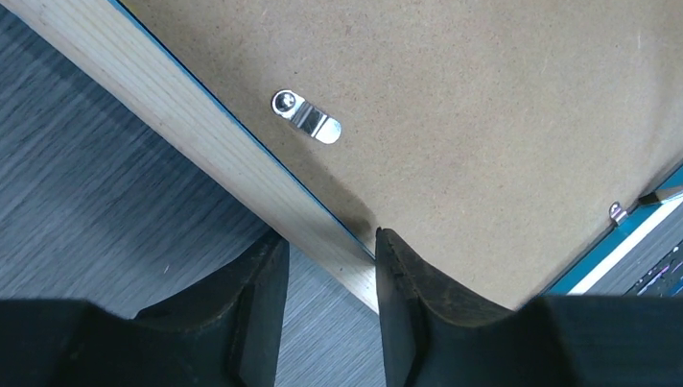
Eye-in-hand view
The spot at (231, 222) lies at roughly 13.8 centimetres from the camera.
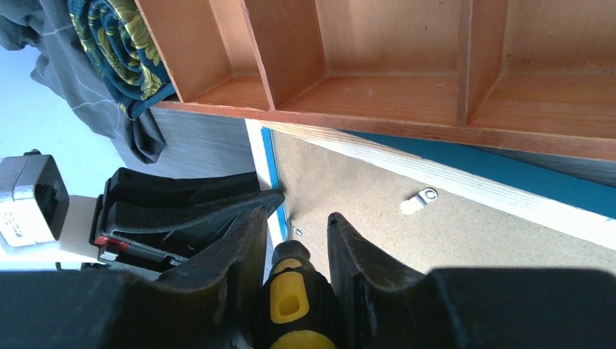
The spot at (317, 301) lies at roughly 9.3 centimetres from the camera.
